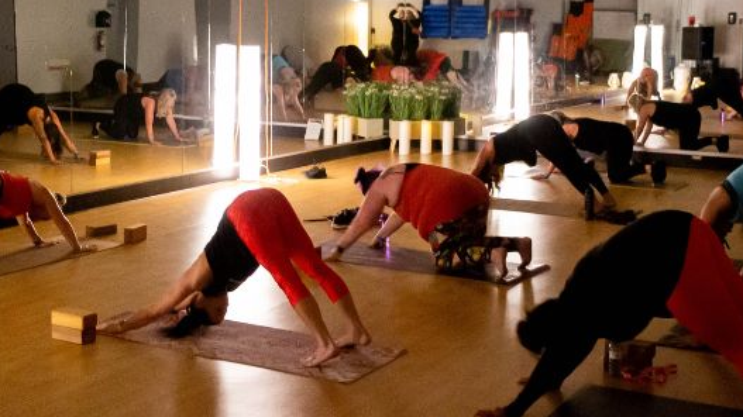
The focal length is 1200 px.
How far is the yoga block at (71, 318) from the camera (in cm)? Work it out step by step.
Opposite edges: (50, 317), (98, 321)
Physical size: about 23.3 cm
Apparent size = sqrt((98 - 50)^2 + (321 - 317)^2) = 48 px
Depth = focal length * physical size / apparent size = 1200 * 23.3 / 48 = 582.5 cm
